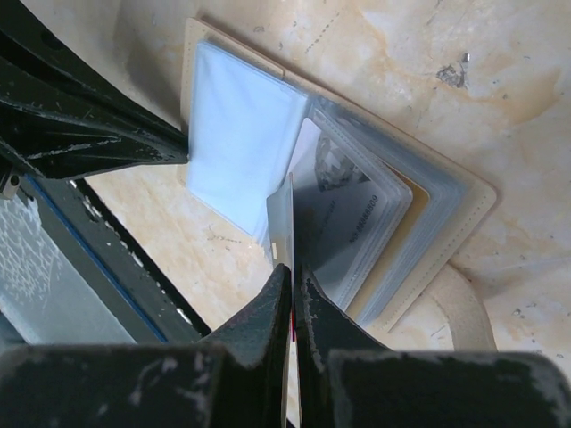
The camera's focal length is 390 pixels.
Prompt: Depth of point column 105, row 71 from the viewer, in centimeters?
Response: 25.2 cm

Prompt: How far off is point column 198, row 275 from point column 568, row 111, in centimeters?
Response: 24.9 cm

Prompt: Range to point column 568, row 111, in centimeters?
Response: 11.8 cm

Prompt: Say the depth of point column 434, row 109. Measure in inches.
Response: 5.6 in

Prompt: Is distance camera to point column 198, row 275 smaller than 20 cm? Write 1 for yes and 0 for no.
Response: 0

